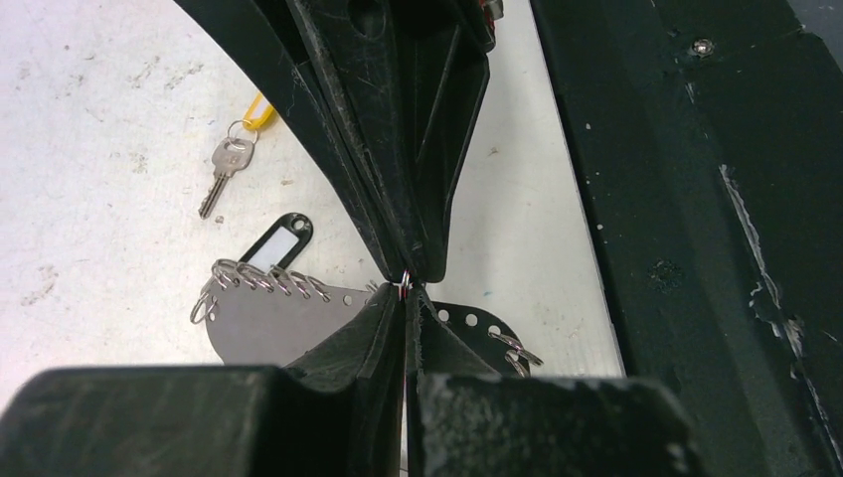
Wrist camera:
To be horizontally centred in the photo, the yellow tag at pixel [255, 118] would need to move right.
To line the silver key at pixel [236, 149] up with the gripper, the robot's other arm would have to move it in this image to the right.
